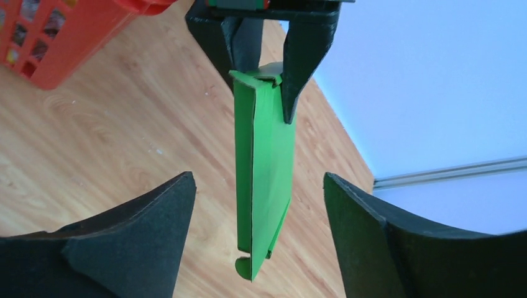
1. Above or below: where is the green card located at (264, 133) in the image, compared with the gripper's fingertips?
Above.
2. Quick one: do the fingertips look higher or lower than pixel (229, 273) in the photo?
Higher.
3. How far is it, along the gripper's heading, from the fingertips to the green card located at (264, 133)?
2.0 centimeters.
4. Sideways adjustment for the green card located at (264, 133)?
Right: 0.8 centimeters.
